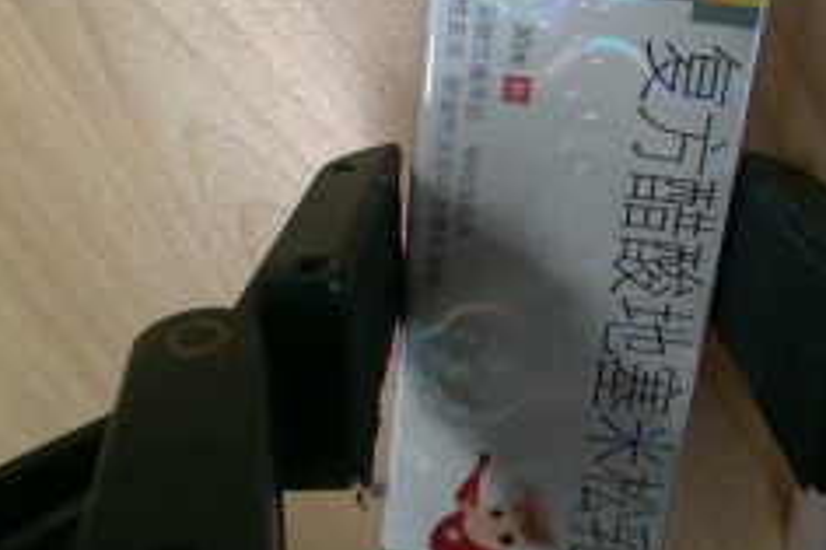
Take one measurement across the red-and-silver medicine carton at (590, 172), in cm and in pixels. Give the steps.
Actual size: about 3.5 cm
Opposite edges: (418, 159), (728, 184)
Size in the image = sqrt((728 - 418)^2 + (184 - 159)^2) = 311 px
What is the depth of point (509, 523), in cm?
9.4
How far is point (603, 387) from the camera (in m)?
0.090
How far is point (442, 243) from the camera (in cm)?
8.8
